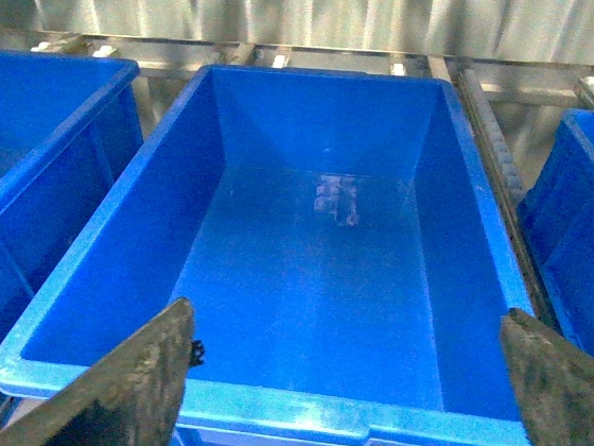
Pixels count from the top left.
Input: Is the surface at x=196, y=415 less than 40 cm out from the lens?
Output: yes
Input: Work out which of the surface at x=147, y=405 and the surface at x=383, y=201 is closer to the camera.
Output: The nearer one is the surface at x=147, y=405.
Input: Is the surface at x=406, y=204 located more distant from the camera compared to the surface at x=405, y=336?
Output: yes
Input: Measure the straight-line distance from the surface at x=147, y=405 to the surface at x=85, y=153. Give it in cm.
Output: Somewhere around 51.5 cm.
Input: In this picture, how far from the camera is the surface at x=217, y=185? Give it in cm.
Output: Somewhere near 68.6 cm.
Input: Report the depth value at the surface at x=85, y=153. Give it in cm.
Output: 52.2 cm or so.
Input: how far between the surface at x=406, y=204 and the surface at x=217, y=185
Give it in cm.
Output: Approximately 30.2 cm.
